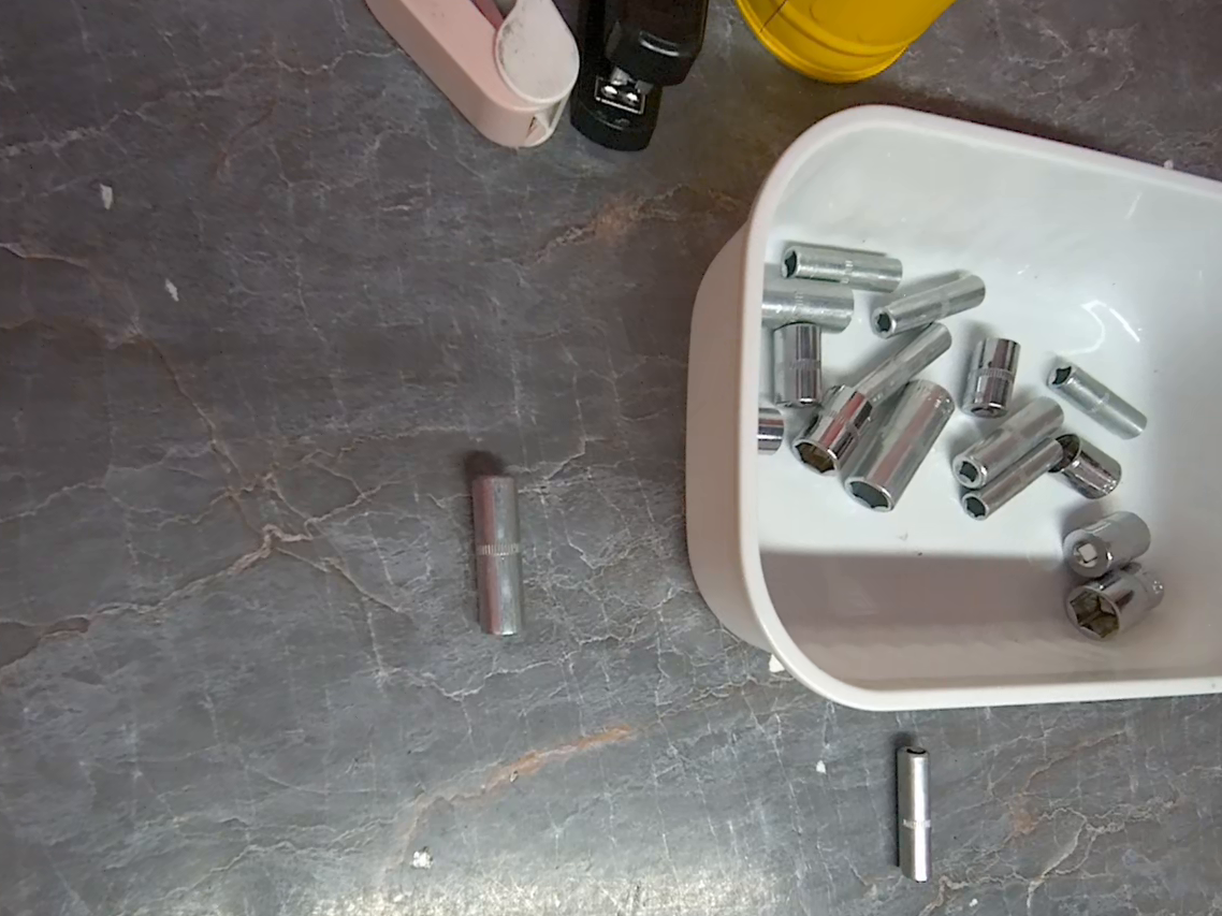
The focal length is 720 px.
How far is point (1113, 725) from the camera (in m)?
0.325
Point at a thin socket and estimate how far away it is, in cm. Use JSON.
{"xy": [933, 299], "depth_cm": 28.2}
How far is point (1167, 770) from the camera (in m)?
0.335
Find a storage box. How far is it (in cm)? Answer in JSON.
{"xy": [1155, 276], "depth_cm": 29.2}
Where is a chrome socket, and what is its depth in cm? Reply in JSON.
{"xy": [883, 464], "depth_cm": 26.8}
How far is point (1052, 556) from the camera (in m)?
0.309
